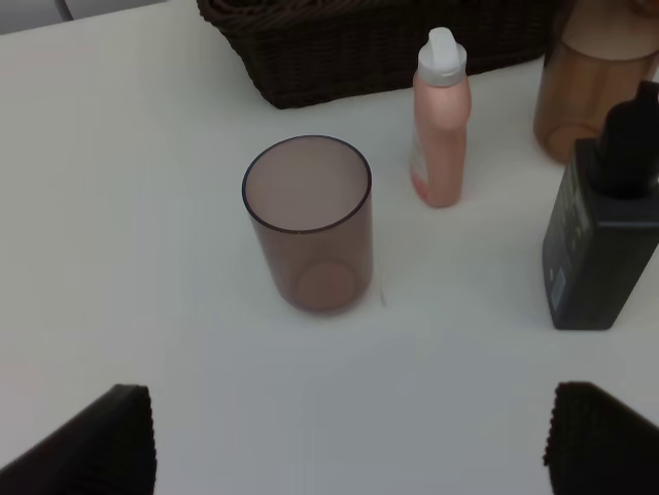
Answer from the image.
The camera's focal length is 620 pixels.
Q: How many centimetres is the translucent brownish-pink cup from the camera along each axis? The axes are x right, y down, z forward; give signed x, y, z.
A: (-1.3, -3.6, 38.2)
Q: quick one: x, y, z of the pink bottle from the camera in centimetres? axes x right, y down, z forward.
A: (6.8, -8.8, 37.4)
